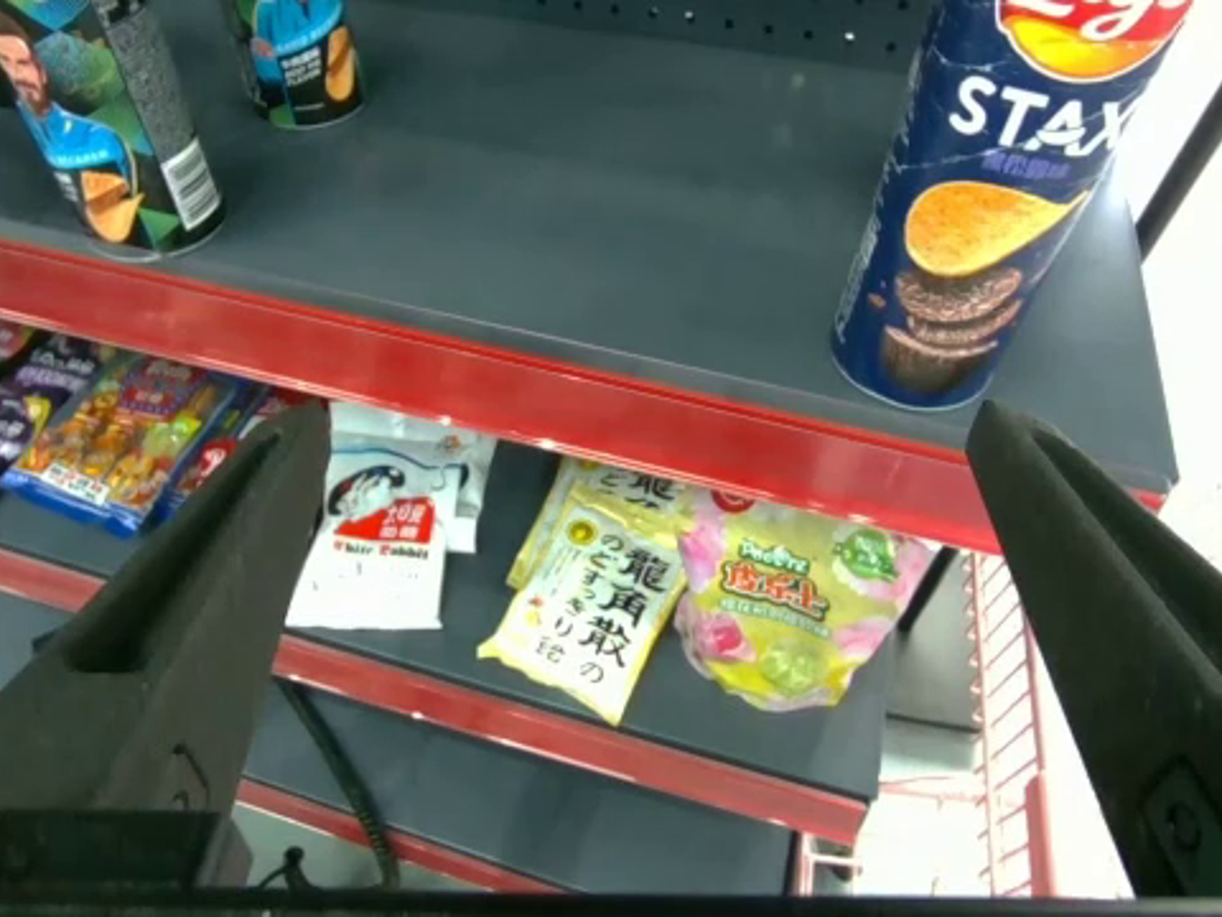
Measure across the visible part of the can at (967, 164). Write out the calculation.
Real span: about 6.1 cm
Opposite edges: (901, 130), (1075, 221)
Apparent span = sqrt((1075 - 901)^2 + (221 - 130)^2) = 196 px
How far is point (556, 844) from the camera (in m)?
1.005
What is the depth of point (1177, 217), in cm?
72.1
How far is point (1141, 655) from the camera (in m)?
0.084
